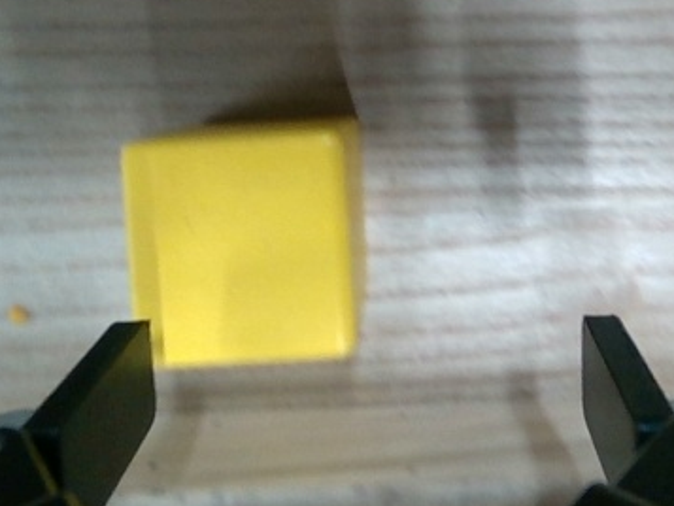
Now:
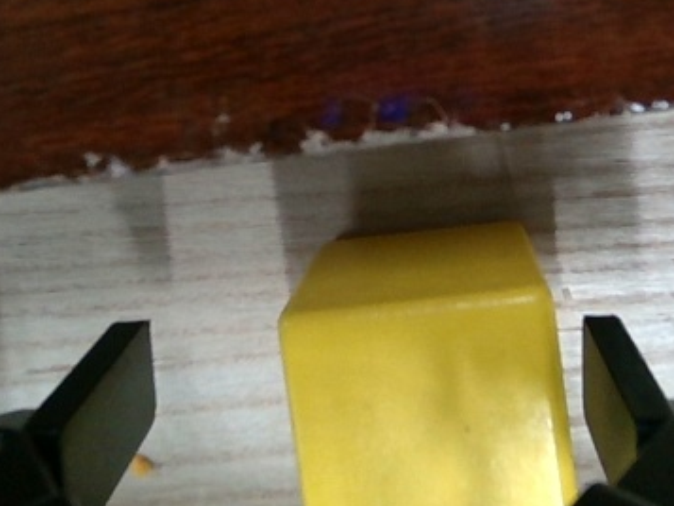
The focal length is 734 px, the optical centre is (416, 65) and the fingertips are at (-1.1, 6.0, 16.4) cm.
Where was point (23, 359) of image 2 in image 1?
out of view
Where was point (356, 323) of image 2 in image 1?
[185, 154]
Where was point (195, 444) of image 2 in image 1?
[68, 299]
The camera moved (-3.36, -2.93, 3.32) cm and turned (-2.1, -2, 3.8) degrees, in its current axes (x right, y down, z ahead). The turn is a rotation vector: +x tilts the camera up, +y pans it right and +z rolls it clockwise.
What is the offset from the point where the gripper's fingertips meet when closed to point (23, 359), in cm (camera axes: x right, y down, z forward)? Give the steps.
In image 1: out of view, so can't triangulate
Depth ≈ 18.2 cm
Right of the camera ≈ -9.9 cm
Down from the camera ≈ 7.4 cm
Offset = (right, down, depth) - fingertips = (-9.9, 7.4, 18.2) - (-1.1, 6.0, 16.4) = (-8.8, 1.4, 1.8) cm
Would the fingertips close on that exact spot? no
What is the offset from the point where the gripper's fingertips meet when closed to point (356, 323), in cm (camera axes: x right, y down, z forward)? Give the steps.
In image 1: (185, 154)
Lens distortion: small
Without the rotation = (185, 154) rotated by (2.1, 2, -3.8) degrees = (219, 140)
Parallax in y = 140 - 323 = -183 px
Pixels from centre = 140 - 65 = 75 px
Depth = (focal length * move down - pixels from centre * move ahead) / parallax = (734 * (-2.93) - 75 * 3.32) / (-183) = (-2150.62 - 249) / (-183) = -2399.62 / (-183) = 13.1 cm
Right of the camera = (x - centre x) * depth / focal length = (356 - 416) * 13.1 / 734 = -1.1 cm
Down from the camera = (y - centre y) * depth / focal length = (323 - 65) * 13.1 / 734 = 4.6 cm
Offset = (right, down, depth) - fingertips = (-1.1, 4.6, 13.1) - (-1.1, 6.0, 16.4) = (0.0, -1.4, -3.3) cm
Would the fingertips close on that exact spot? maybe
